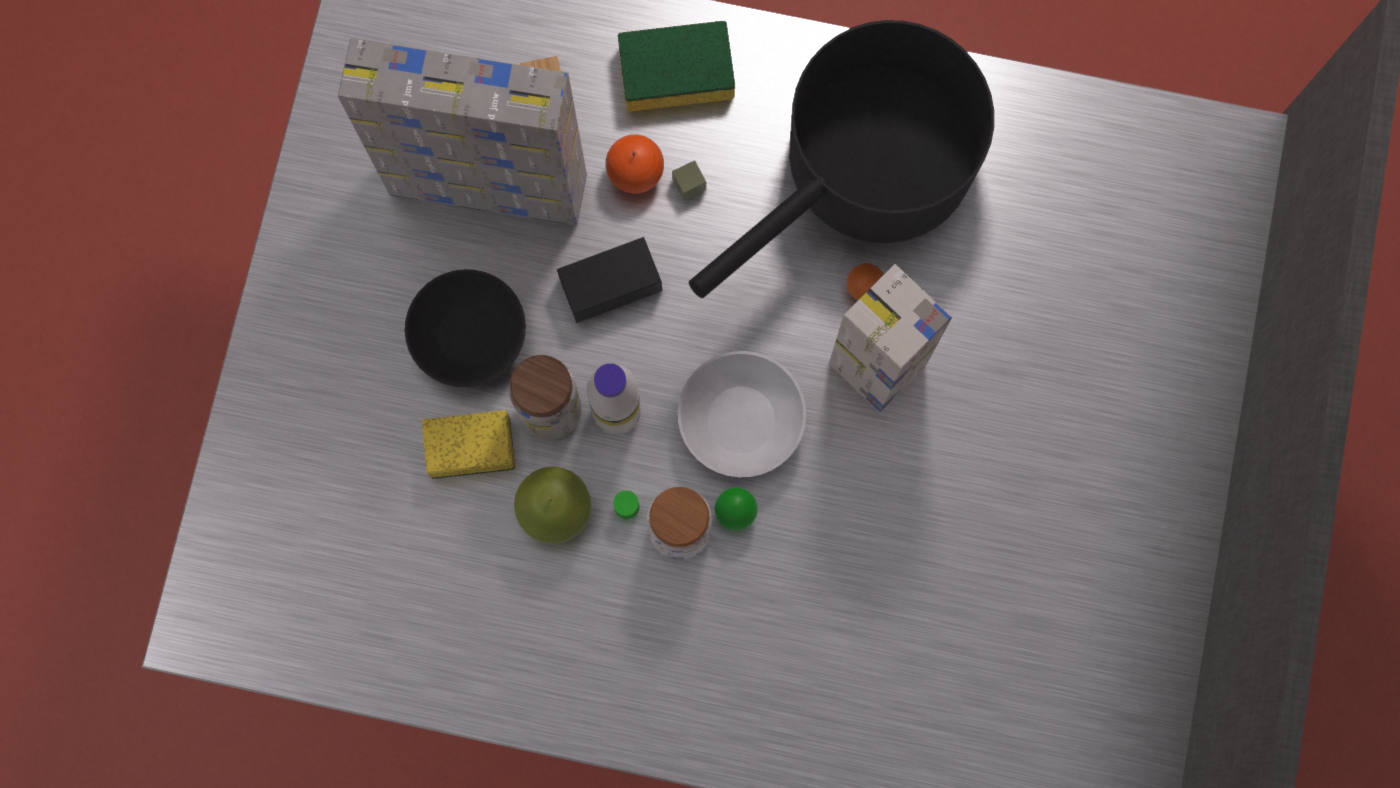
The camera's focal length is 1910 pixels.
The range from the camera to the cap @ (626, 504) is 1.89 m.
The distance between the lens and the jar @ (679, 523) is 1.82 m.
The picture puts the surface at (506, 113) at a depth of 1.69 m.
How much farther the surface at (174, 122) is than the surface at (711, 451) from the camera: 0.78 m.
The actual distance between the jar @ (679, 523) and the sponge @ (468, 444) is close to 0.24 m.
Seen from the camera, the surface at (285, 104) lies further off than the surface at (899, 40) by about 0.77 m.
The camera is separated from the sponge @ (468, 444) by 1.90 m.
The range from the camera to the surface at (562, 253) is 1.97 m.
